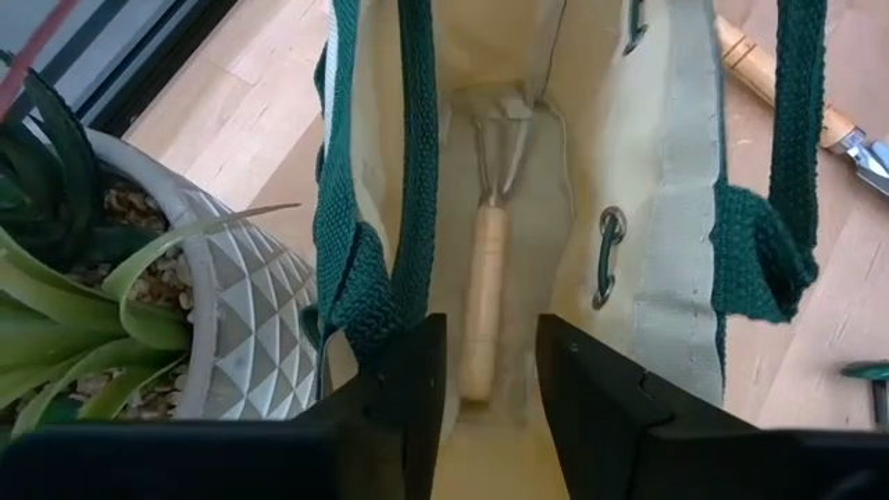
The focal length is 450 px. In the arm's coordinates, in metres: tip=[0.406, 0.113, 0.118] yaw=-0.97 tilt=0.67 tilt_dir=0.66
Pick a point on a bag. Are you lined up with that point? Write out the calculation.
Bag: pixel (522, 152)
Spot straight below the gripper: (480, 368)
Gap right in the picture ≈ 0.017 m
Gap up in the picture ≈ 0.084 m
Picture right, in the arm's axes = (cos(yaw), sin(yaw)) = (cos(-0.97), sin(-0.97)) = (0.565, -0.825)
Picture up, in the arm's axes = (-sin(yaw), cos(yaw)) = (0.825, 0.565)
Move = gap right × picture right + gap up × picture up = 0.017 × (0.565, -0.825) + 0.084 × (0.825, 0.565) = (0.079, 0.033) m
Goal = tip + move = (0.406, 0.113) + (0.079, 0.033) = (0.485, 0.146) m
Distance to move = √(0.079² + 0.033²) = 0.086 m
Lined up (within 0.02 m)? 0.086 ≥ 0.02, so no
